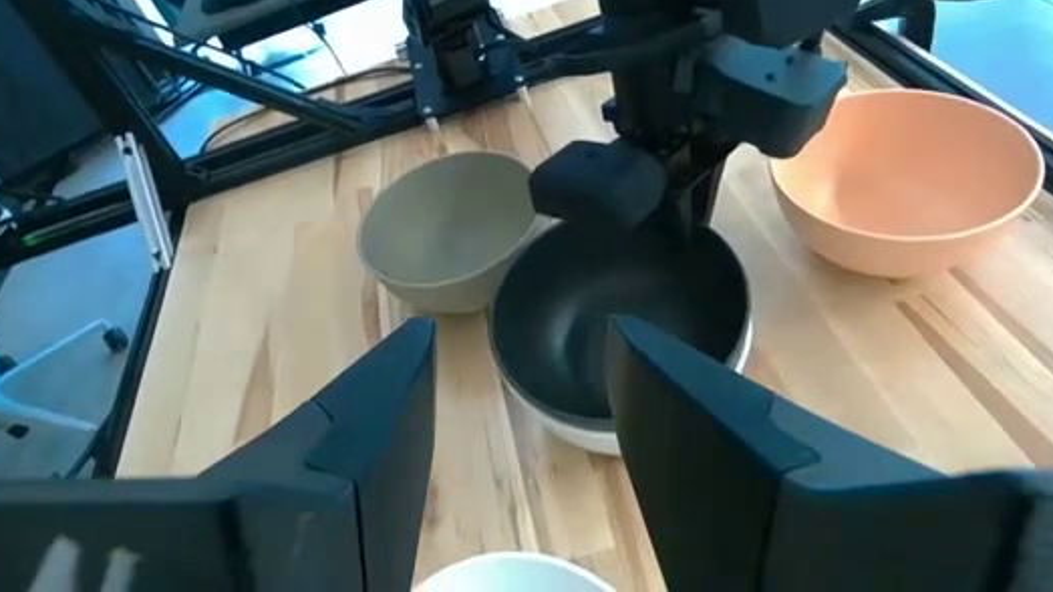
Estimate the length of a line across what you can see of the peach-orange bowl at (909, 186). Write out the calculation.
Physical size ~ 15.0 cm
Edges: (824, 257), (987, 107)
Size in the image = sqrt((987 - 824)**2 + (257 - 107)**2) = 222 px
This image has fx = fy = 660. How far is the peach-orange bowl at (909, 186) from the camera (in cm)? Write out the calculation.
Depth = focal length * physical size / size in the image = 660 * 15.0 / 222 = 44.6 cm
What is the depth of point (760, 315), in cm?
45.6
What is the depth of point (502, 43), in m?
0.74
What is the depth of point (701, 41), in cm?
31.3
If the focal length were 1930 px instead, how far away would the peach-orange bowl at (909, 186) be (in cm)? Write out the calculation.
Depth = focal length * physical size / size in the image = 1930 * 15.0 / 222 = 130.4 cm
